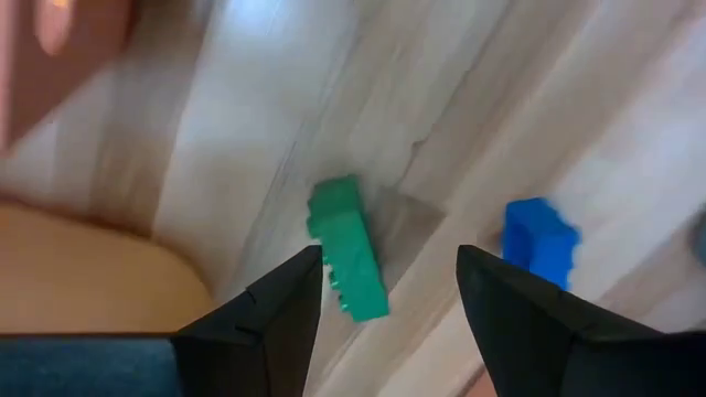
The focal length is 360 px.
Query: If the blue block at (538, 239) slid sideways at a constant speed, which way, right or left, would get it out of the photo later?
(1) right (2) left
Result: (2) left
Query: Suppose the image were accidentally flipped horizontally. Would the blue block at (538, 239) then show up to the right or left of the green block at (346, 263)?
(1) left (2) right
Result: (1) left
